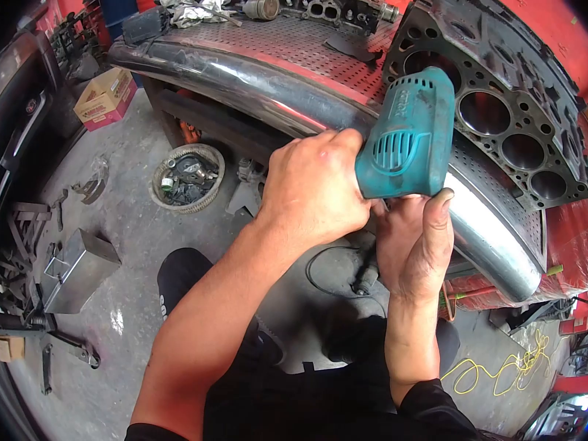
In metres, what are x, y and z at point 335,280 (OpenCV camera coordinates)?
(0.152, 0.220, 0.804)

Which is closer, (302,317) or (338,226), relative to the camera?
(338,226)

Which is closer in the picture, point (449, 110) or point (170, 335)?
point (449, 110)

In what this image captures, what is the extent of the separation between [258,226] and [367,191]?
0.310 ft

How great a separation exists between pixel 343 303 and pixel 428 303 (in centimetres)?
63.5

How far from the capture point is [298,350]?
2.263 feet

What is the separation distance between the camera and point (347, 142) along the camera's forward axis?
17.2 centimetres

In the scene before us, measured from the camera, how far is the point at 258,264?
17.5 centimetres

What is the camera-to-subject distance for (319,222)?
176 millimetres

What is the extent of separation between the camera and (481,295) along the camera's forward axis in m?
0.60

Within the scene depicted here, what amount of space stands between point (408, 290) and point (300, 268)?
2.071 ft

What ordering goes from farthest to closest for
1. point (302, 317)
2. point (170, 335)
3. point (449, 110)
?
point (302, 317) → point (170, 335) → point (449, 110)

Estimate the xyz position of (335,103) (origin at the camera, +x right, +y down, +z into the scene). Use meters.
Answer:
(0.053, -0.152, 0.262)

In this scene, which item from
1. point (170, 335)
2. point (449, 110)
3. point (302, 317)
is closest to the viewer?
point (449, 110)

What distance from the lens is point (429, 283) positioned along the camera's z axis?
0.546ft

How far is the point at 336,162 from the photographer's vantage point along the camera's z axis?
163 mm

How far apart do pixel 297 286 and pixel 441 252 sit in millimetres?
659

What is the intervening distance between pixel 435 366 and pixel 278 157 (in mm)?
366

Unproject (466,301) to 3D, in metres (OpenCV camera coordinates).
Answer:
(0.739, 0.345, 0.714)

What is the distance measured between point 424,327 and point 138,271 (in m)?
0.93

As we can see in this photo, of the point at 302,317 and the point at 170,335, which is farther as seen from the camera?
the point at 302,317

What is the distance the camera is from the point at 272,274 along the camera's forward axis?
18.0 cm

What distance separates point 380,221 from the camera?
23.3 centimetres
